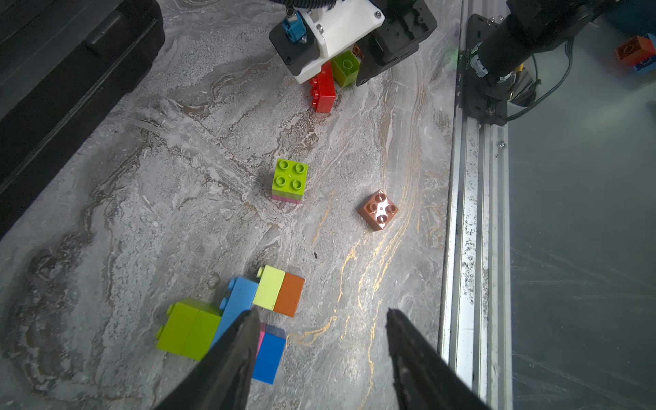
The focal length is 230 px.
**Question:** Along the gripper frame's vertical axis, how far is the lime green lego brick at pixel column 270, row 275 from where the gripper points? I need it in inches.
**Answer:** 2.5 inches down

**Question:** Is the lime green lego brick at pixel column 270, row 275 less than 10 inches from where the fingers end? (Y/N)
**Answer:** Y

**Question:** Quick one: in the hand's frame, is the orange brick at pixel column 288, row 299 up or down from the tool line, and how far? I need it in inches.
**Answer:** 3.2 inches down

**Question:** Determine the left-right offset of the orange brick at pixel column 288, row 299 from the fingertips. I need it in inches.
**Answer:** 1.2 inches to the left

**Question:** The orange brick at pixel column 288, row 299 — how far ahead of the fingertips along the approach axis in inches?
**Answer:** 3.1 inches

